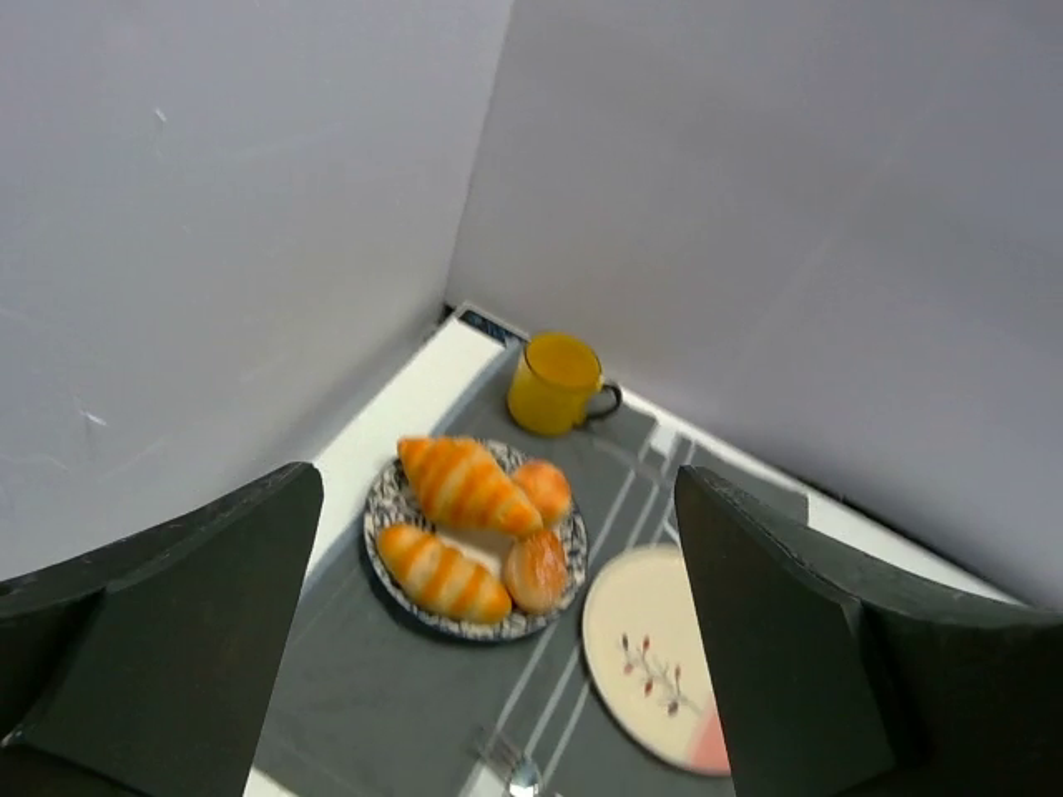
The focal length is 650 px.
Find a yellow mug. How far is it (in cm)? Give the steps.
Pixel: (552, 382)
Edges: (513, 416), (597, 359)
Apparent size = √((597 - 513)² + (416 - 359)²) = 102 px
Real size ≈ 11.2 cm
Depth = focal length · real size / apparent size = 650 · 11.2 / 102 = 71.4 cm
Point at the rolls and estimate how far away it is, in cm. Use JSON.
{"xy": [440, 570], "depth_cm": 54.6}
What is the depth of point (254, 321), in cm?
48.6
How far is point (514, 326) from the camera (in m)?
0.85
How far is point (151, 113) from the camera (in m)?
0.31
